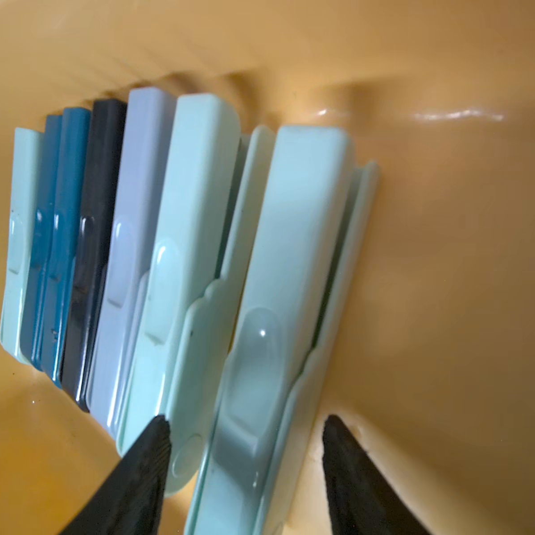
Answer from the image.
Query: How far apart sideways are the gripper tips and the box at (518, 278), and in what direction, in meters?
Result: right by 0.075
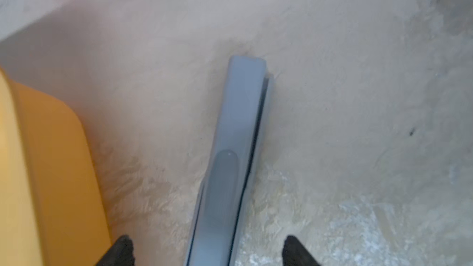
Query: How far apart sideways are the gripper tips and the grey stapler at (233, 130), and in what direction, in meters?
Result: right by 0.013
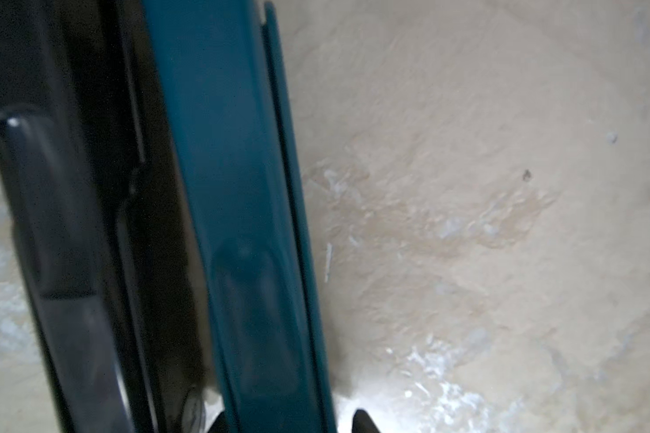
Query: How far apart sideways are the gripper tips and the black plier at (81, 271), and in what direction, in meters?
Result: left by 0.047
